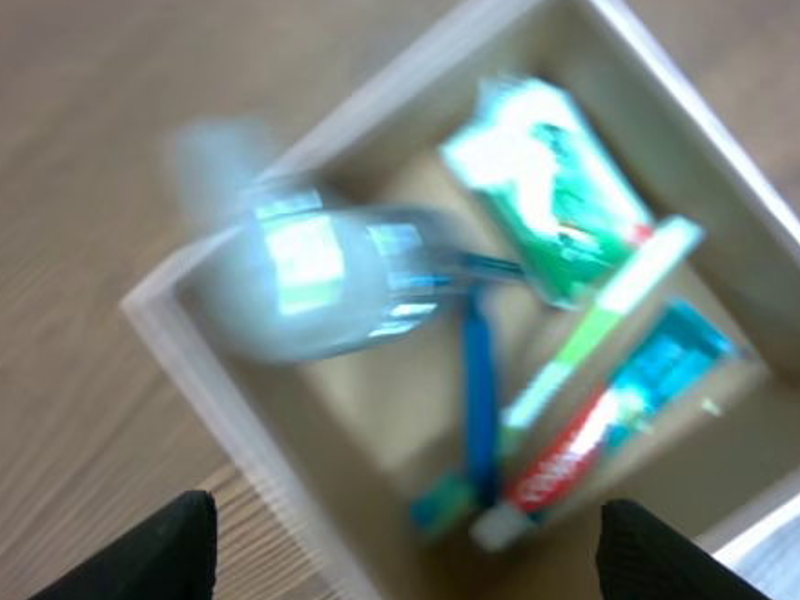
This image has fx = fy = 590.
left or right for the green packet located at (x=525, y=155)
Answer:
Right, that's it.
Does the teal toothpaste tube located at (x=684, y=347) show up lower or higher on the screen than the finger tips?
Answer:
The teal toothpaste tube located at (x=684, y=347) is higher in the picture.
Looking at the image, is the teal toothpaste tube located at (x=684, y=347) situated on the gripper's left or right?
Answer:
For the teal toothpaste tube located at (x=684, y=347), it's right.
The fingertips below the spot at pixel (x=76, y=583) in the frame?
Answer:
No.
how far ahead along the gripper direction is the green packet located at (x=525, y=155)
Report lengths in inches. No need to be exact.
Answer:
Roughly 8 inches ahead of the tips.
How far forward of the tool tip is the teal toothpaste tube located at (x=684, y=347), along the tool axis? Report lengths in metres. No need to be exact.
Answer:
That'd be 0.17 metres.
